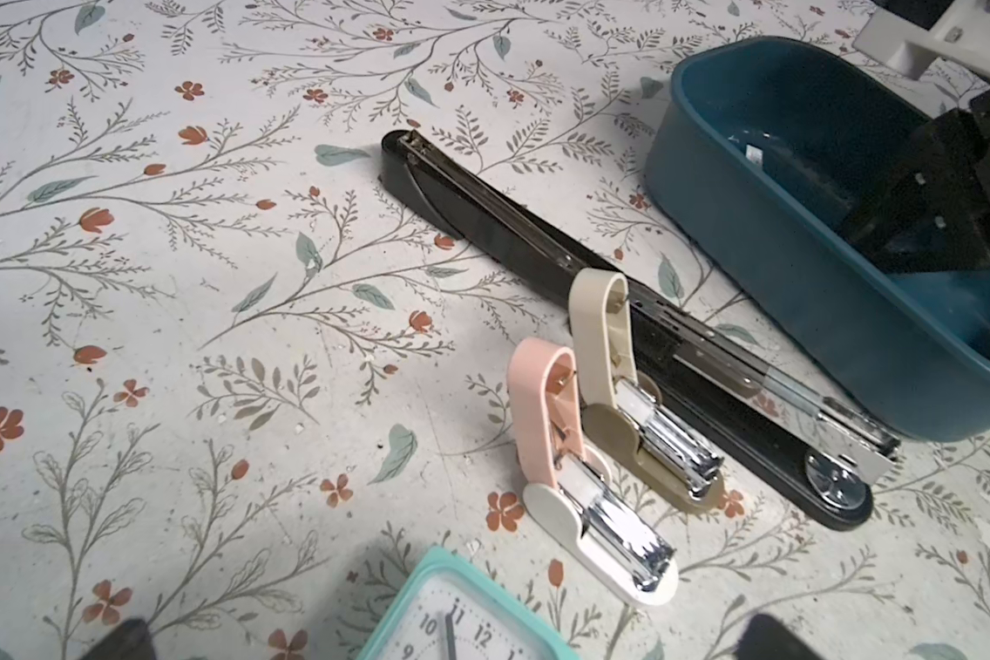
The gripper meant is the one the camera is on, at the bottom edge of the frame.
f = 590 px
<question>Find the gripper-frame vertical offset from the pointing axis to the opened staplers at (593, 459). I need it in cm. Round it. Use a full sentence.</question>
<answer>The up/down offset of the opened staplers at (593, 459) from the tool axis, in the tool frame, is 7 cm down.</answer>
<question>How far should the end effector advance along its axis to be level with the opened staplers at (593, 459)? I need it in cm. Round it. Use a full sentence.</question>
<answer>Along where the gripper points, the separation between its tips and the opened staplers at (593, 459) is 13 cm.</answer>
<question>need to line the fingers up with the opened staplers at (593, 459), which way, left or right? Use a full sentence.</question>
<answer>With respect to the fingers, the opened staplers at (593, 459) is located on the right.</answer>
